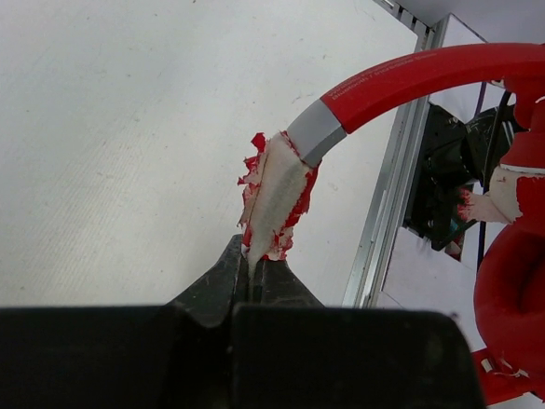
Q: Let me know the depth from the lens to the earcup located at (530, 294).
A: Estimated at 139 mm.
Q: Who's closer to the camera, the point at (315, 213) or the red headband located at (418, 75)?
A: The red headband located at (418, 75), it seems.
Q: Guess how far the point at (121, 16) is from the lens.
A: 378 mm from the camera.
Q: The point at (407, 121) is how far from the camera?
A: Looks like 520 mm.
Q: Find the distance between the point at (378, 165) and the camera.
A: The point at (378, 165) sits about 481 mm away.
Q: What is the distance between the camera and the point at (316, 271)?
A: That's 409 mm.
